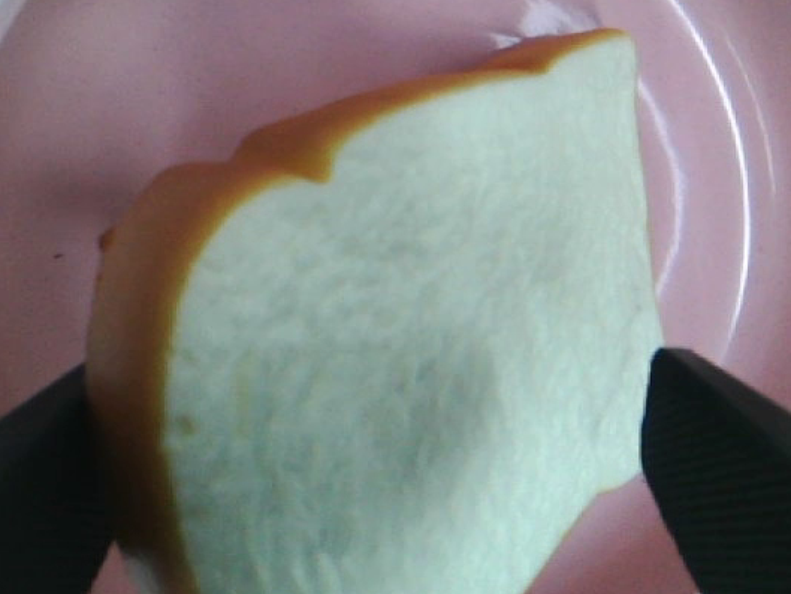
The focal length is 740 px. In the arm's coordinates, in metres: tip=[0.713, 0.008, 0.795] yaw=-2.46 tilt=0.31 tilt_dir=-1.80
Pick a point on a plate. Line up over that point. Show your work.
Plate: pixel (198, 14)
Going straight down, the gripper lands at: (325, 303)
Offset right in the picture ~ -0.027 m
Offset up in the picture ~ 0.065 m
Picture right, in the arm's axes = (cos(yaw), sin(yaw)) = (cos(-2.46), sin(-2.46)) = (-0.777, -0.630)
Picture up, in the arm's axes = (-sin(yaw), cos(yaw)) = (0.630, -0.777)
Move = offset right * picture right + offset up * picture up = -0.027 * (-0.777, -0.630) + 0.065 * (0.630, -0.777) = (0.062, -0.033) m
Goal = tip + move = (0.713, 0.008) + (0.062, -0.033) = (0.775, -0.025) m
Distance to move = sqrt(0.062**2 + (-0.033)**2) = 0.070 m
Lined up already (within 0.02 m)? 0.070 >= 0.02, so no
